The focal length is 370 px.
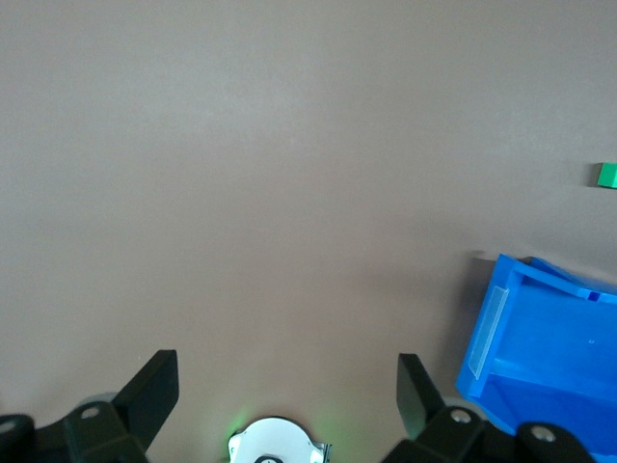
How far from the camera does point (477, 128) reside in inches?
22.70

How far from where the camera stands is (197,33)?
0.583m

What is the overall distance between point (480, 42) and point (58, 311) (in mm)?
869

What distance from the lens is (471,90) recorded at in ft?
1.859

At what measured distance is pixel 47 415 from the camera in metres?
0.765

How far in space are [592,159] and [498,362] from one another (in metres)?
0.364

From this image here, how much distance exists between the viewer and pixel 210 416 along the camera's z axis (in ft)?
2.389

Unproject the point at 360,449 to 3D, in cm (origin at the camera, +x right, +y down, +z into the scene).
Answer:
(9.4, 41.2, 71.4)

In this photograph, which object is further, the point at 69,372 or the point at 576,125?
the point at 69,372

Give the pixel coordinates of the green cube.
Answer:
(607, 174)

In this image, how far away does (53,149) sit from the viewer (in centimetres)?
64.3

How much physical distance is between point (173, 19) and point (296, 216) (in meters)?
0.366

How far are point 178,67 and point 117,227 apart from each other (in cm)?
29.6

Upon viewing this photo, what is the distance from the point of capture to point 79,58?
607 millimetres

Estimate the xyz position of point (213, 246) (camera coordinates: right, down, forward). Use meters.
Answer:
(-0.172, 0.019, 0.656)

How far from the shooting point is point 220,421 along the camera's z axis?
0.728 m
